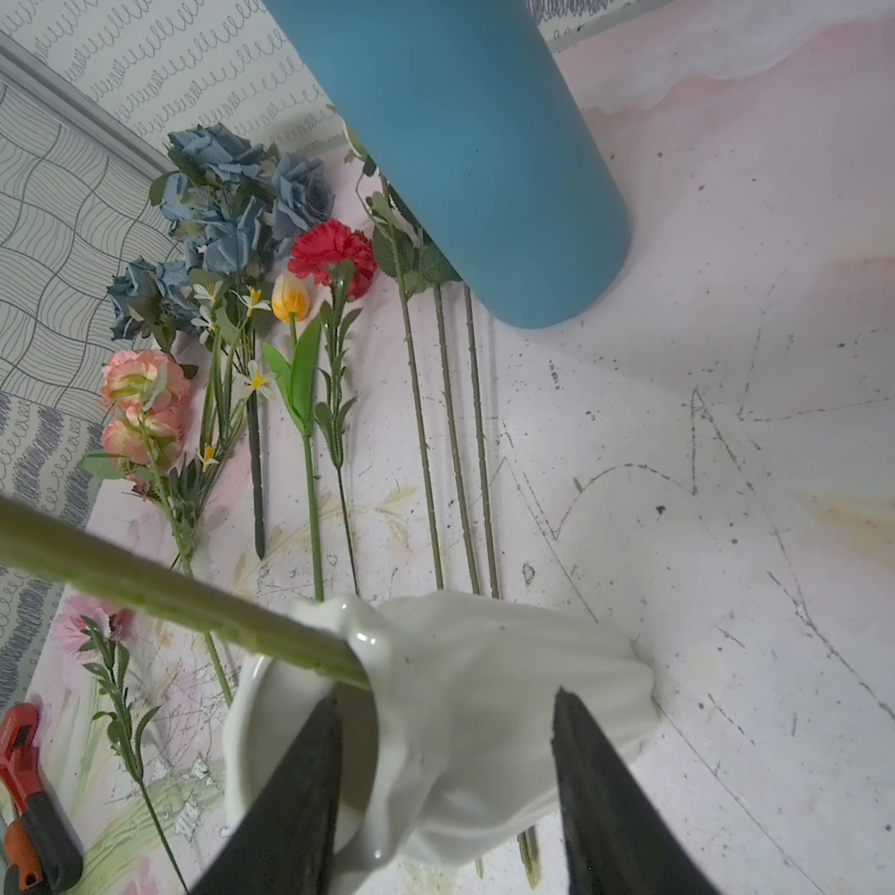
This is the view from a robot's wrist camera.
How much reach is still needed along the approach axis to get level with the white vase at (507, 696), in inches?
1.0 inches
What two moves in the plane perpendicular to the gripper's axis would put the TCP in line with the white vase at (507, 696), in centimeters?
1.6 centimeters right; 2.5 centimeters down
